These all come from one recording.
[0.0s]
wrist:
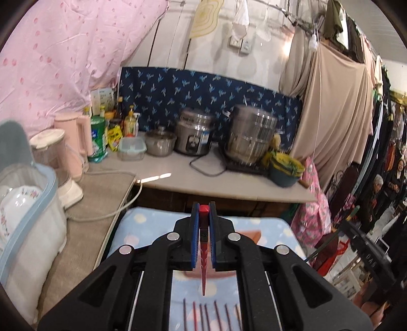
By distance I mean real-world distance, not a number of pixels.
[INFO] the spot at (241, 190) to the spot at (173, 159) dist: 412 millimeters
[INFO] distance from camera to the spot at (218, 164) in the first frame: 948 millimeters
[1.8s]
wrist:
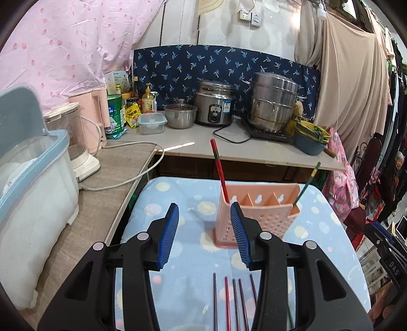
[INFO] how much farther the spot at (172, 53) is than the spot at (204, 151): 236 millimeters
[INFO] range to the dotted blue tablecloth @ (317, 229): 358 millimeters
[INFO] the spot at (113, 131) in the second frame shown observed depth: 655 millimeters
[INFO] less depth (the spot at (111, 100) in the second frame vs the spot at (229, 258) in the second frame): The spot at (229, 258) in the second frame
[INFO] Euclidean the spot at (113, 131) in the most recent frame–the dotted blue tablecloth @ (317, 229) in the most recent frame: 914 millimeters
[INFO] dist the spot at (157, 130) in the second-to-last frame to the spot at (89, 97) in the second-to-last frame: 509 millimeters
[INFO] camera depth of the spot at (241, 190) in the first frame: 743 millimeters
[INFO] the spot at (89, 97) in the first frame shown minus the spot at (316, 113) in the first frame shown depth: -269 millimeters
